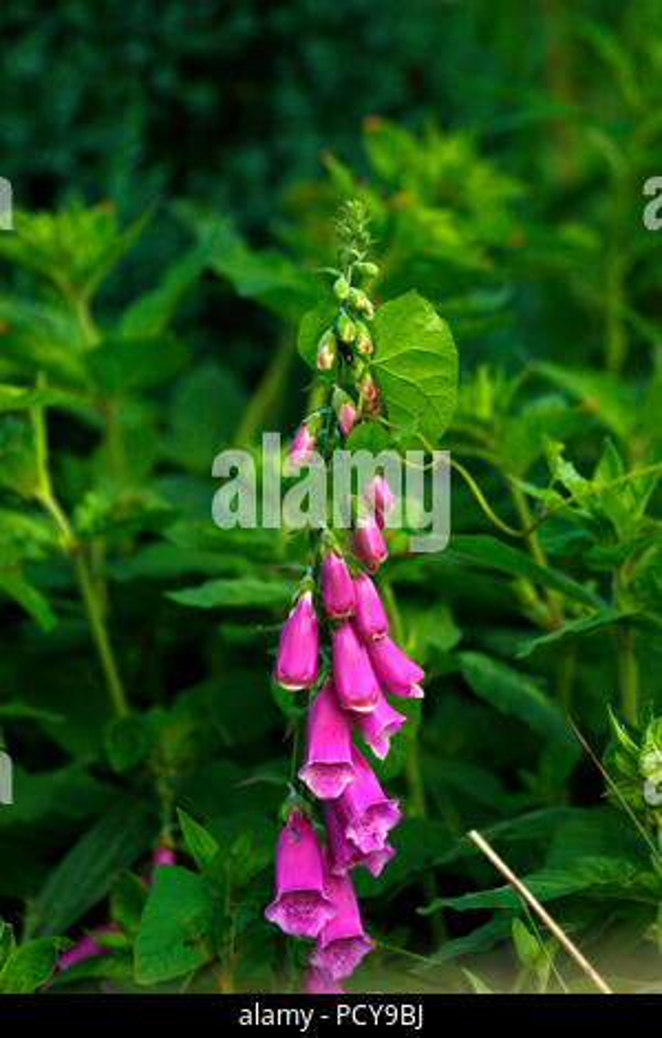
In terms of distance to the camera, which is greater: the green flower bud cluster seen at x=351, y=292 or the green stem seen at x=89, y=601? The green stem.
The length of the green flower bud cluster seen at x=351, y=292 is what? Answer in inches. 2.4 inches.
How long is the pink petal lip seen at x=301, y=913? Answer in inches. 1.0 inches.
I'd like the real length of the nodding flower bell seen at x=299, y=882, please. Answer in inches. 1.8 inches.
